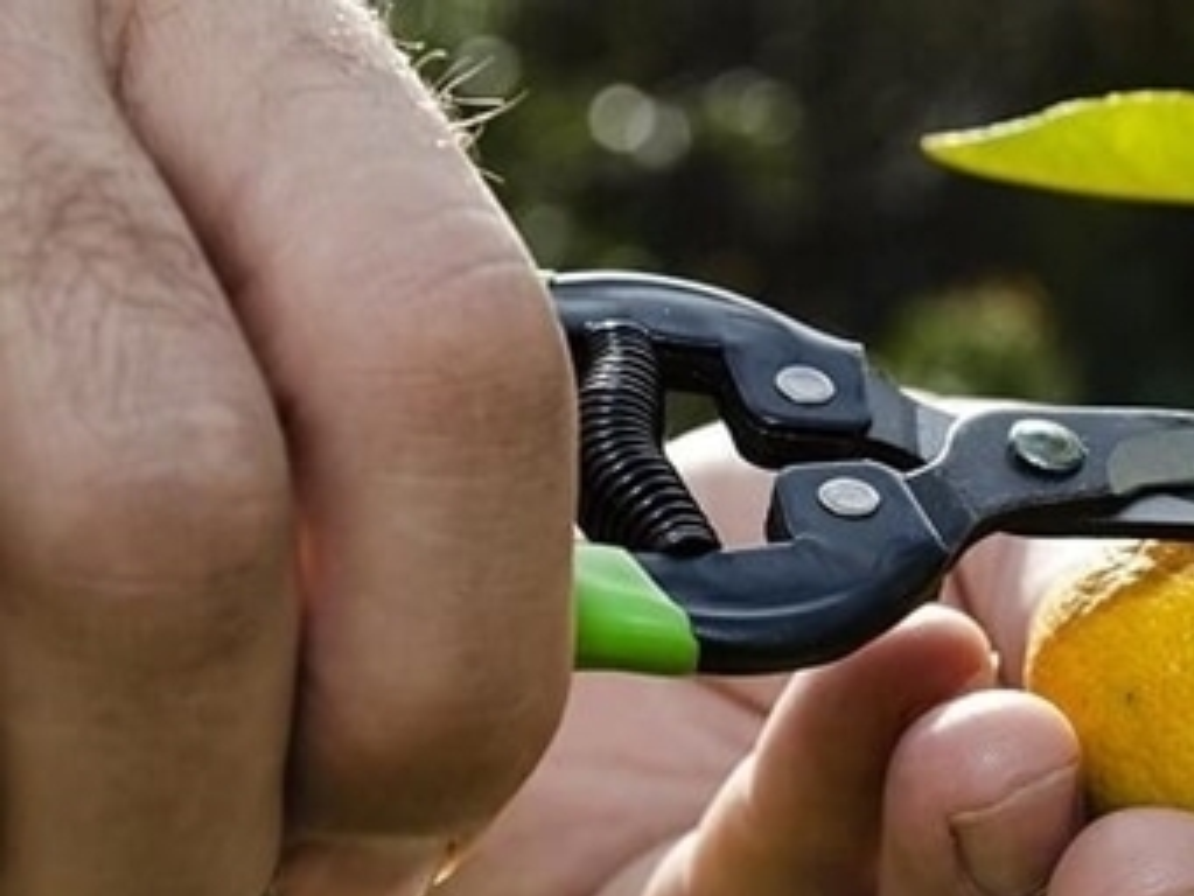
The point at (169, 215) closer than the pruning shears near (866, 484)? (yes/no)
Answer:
yes
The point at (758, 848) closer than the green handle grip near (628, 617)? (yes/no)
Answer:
no
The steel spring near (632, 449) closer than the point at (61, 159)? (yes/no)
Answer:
no
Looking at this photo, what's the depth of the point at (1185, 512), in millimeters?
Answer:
698 mm
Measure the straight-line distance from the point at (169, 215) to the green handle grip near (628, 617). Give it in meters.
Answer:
0.096 m
